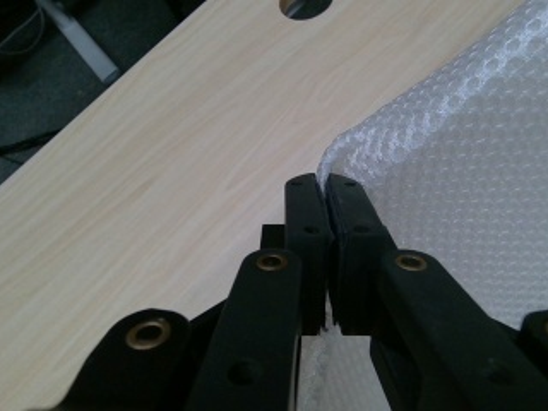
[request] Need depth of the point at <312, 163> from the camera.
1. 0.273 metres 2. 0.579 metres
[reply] 1.
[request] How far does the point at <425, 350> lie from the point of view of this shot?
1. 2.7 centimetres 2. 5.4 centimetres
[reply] 2.
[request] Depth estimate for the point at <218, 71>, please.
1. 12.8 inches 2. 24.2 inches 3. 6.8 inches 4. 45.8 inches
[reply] 1.
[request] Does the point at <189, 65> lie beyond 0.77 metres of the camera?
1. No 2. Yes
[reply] 1.
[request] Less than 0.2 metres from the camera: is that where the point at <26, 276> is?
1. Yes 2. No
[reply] 2.
